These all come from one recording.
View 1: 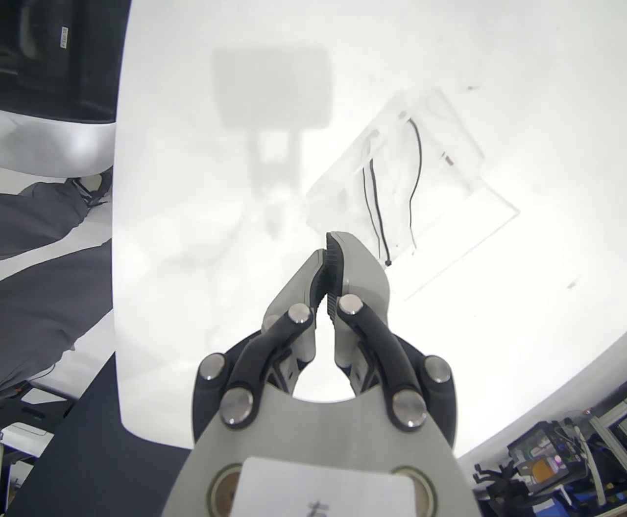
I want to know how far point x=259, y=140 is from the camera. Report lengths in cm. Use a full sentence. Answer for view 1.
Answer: The camera sees point x=259, y=140 at a depth of 14.7 cm.
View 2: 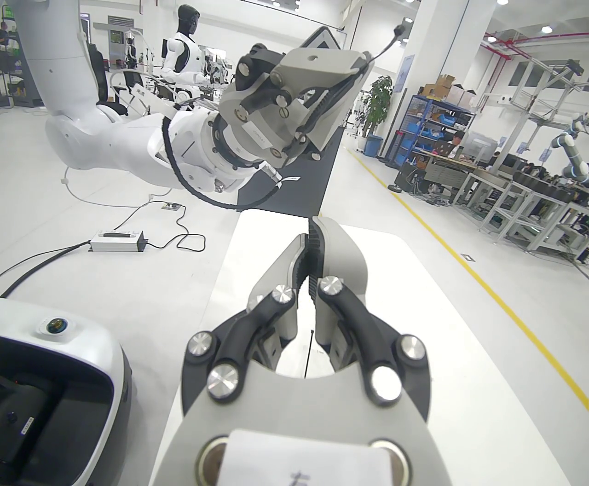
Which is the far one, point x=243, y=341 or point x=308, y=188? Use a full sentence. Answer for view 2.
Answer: Seen from the camera, of point x=243, y=341 and point x=308, y=188 the further one is point x=308, y=188.
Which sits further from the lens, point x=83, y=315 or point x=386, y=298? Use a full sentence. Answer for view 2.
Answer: Between point x=386, y=298 and point x=83, y=315, the more distant from the lens is point x=83, y=315.
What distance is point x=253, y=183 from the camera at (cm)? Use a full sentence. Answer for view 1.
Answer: Measured from the camera, point x=253, y=183 is 15.9 cm away.
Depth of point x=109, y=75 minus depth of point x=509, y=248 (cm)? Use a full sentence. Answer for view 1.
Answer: Taking point x=509, y=248 as the reference, point x=109, y=75 is farther away by 20.3 cm.
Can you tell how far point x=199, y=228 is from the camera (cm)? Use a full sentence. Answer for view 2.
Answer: The estimated depth of point x=199, y=228 from the camera is 167.0 cm.
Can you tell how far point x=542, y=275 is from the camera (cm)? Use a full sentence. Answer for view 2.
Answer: The range from the camera to point x=542, y=275 is 260.6 cm.
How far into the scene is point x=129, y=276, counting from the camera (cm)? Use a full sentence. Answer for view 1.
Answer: Relative to the camera, point x=129, y=276 sits at a depth of 18.9 cm.
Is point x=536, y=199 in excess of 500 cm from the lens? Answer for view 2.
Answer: nope
